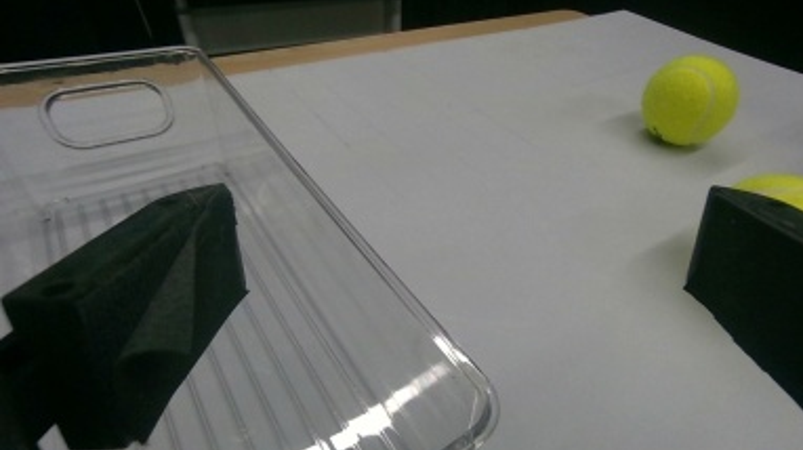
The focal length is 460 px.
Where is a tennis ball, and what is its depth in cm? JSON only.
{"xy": [692, 91], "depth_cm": 32.2}
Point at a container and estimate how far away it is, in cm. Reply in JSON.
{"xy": [333, 392], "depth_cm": 18.0}
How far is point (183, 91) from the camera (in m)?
0.270
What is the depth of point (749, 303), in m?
0.076
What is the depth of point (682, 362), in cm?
20.3
